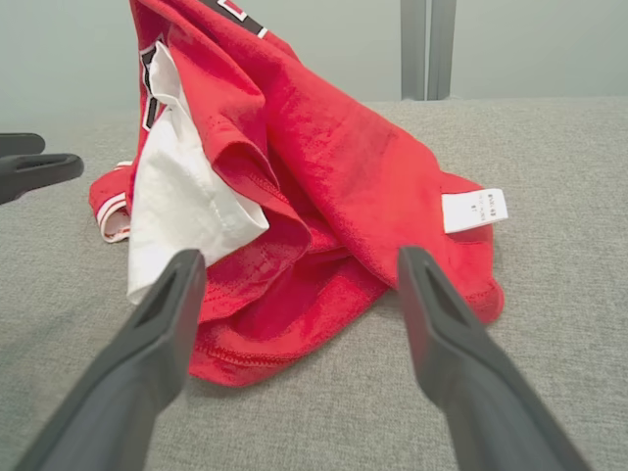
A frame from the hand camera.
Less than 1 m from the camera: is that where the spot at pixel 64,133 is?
Yes.
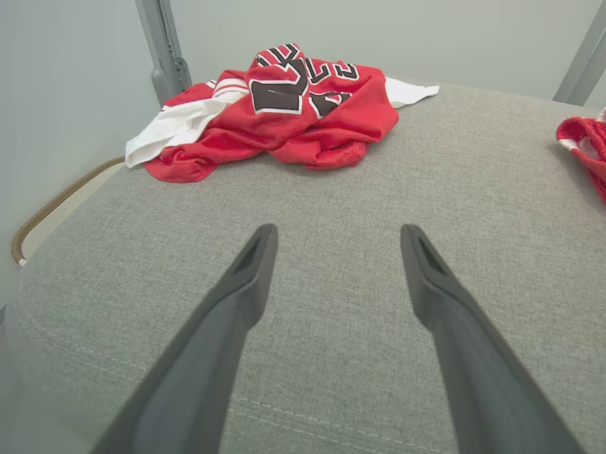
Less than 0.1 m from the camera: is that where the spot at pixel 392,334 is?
No.
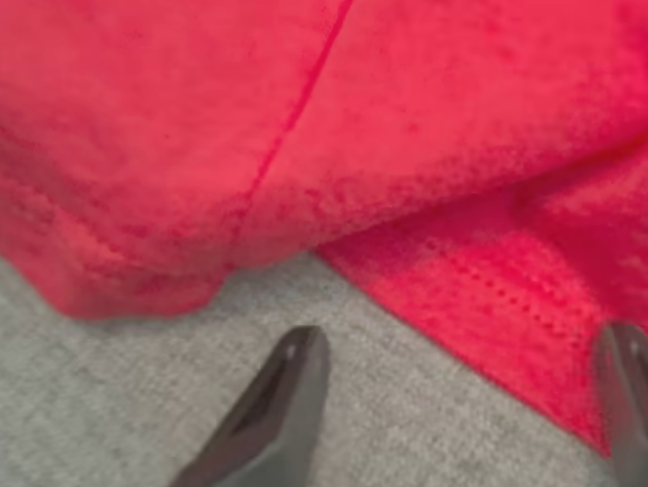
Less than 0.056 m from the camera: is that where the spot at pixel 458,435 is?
No.
